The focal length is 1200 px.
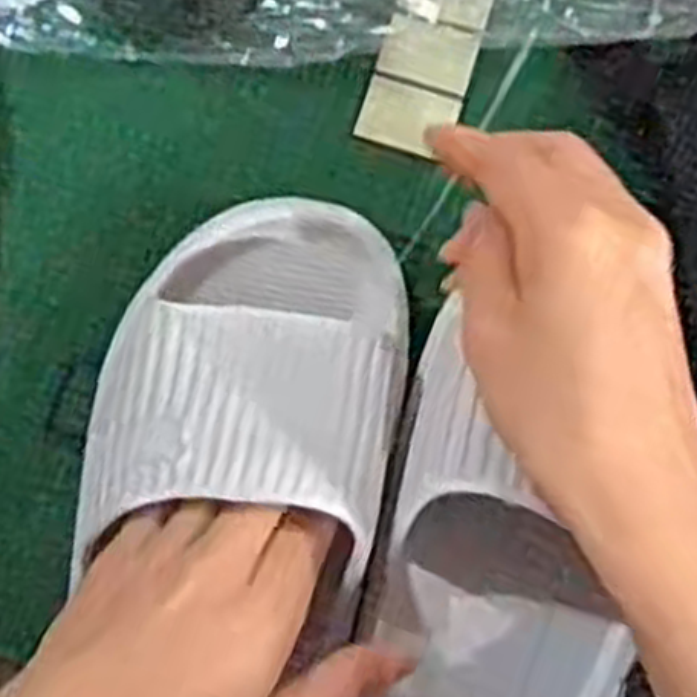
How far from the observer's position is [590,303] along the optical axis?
1.116 ft

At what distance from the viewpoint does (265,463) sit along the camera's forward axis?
37.8 cm

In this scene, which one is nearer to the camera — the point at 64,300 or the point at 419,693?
the point at 419,693

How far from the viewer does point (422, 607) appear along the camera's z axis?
0.416m

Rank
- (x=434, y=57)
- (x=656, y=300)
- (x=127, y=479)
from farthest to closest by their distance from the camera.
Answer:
1. (x=434, y=57)
2. (x=127, y=479)
3. (x=656, y=300)

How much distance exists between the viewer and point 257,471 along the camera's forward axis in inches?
14.86

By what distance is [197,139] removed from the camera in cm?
48.8

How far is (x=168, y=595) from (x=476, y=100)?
9.61 inches

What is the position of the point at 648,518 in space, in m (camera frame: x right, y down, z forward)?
(0.081, 0.046, 0.324)

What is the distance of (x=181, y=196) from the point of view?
0.481 metres

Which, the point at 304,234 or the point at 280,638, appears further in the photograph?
the point at 304,234

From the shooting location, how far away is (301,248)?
44.4 cm

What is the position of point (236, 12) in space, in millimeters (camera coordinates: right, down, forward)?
(-46, -137, 498)

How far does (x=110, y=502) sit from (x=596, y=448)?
16.0 centimetres

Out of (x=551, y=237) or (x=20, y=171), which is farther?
(x=20, y=171)

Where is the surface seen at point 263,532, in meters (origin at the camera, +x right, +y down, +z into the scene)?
(-0.027, 0.059, 0.380)

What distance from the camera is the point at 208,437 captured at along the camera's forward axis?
1.259ft

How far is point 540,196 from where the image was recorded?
361mm

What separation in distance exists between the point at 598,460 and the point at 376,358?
0.108 m

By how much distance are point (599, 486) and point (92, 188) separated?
0.803 feet

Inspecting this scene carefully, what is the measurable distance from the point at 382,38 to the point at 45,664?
286mm

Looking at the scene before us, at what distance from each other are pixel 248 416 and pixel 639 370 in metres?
0.124

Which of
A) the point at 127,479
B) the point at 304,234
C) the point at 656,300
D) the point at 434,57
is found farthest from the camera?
the point at 434,57
